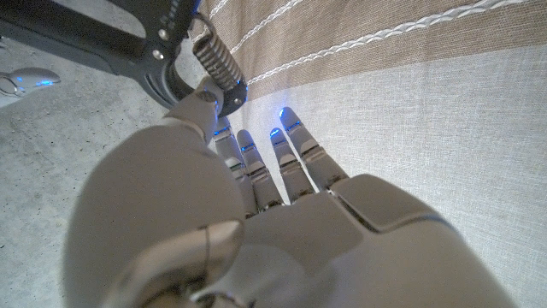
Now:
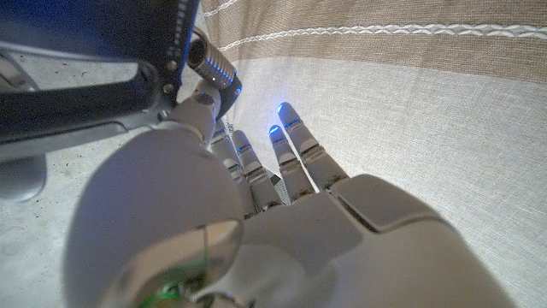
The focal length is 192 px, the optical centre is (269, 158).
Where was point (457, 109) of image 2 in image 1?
[484, 93]
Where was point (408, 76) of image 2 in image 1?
[415, 73]
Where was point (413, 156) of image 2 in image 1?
[446, 156]
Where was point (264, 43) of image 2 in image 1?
[261, 82]
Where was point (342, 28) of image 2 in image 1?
[332, 48]
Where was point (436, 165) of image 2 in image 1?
[479, 161]
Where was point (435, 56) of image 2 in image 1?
[438, 46]
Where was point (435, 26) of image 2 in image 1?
[429, 18]
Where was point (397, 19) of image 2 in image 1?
[385, 23]
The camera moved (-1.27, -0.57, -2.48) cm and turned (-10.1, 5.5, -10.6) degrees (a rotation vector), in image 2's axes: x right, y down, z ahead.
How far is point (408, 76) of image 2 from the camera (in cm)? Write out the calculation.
Same point in image 1: (415, 73)
Lens distortion: small, but non-square pixels can throw off triangulation
Depth by eye: about 33.7 cm
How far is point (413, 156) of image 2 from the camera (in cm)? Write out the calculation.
Same point in image 1: (446, 156)
Lens distortion: small
With the camera's turn undone = (446, 156) rotated by (10.1, -5.5, 10.6) degrees = (416, 152)
Parallax in y = 152 - 156 = -4 px, too small to triangulate
Depth by eye: about 39.4 cm
